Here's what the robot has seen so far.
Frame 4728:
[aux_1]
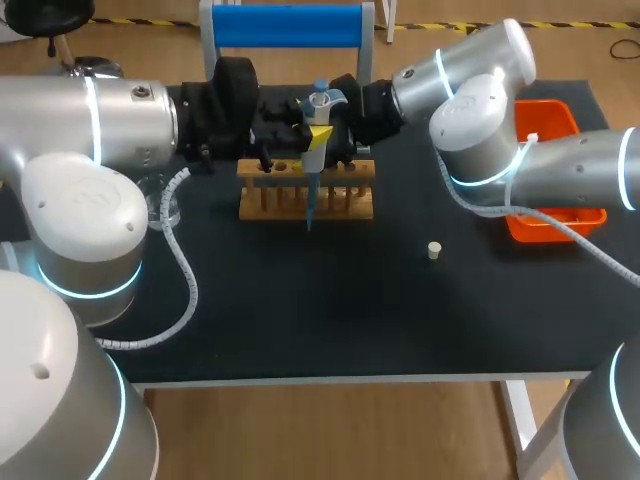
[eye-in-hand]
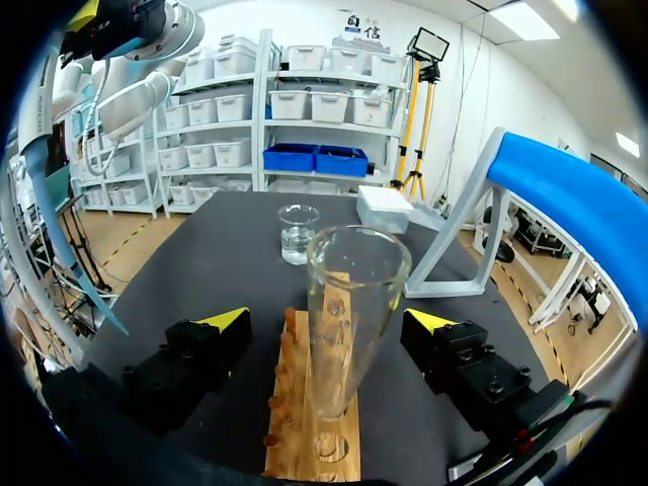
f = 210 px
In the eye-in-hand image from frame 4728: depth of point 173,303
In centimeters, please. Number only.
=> 24.5
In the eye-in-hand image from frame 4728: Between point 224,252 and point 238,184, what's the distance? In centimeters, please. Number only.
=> 177.0
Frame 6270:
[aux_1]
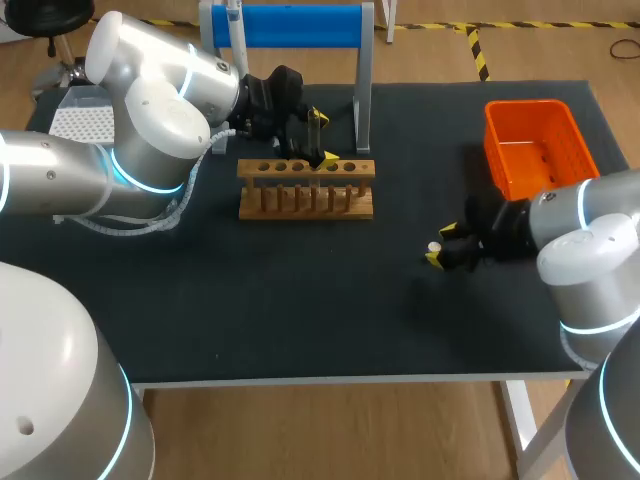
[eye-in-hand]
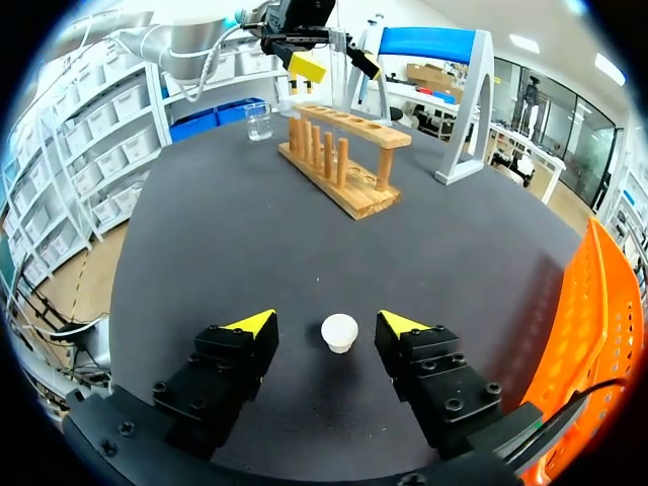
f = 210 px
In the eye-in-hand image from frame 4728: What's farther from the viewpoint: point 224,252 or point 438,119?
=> point 438,119
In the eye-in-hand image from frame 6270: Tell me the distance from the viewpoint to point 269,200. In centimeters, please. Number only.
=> 25.6
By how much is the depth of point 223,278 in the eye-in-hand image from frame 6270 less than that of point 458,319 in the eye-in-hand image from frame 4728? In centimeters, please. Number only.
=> 8.8
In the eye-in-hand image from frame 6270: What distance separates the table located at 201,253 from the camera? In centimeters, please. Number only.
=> 19.4
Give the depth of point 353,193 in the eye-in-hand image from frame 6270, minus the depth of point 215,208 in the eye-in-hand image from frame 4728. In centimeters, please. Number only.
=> -27.7
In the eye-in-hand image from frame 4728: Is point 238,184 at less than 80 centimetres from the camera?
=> No
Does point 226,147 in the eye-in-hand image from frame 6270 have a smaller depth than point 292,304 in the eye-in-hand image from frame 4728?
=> No
